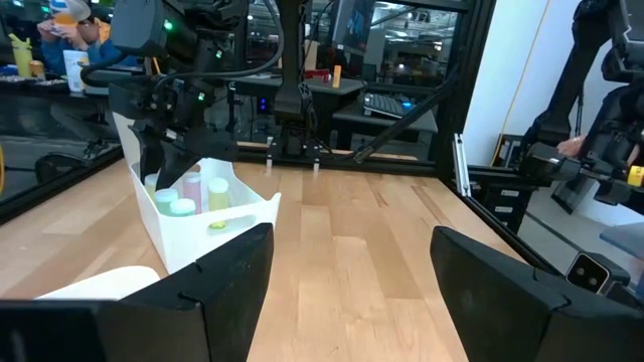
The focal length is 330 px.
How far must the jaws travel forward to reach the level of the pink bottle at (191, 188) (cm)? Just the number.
33.4
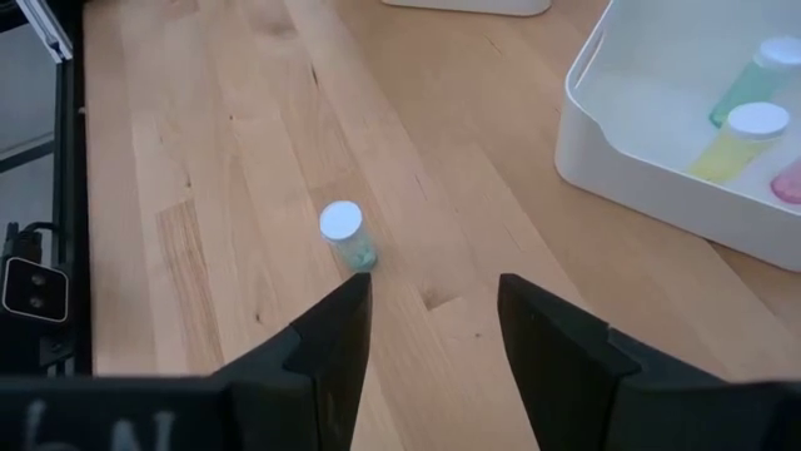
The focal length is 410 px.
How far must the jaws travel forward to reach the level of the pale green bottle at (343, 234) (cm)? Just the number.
12.6
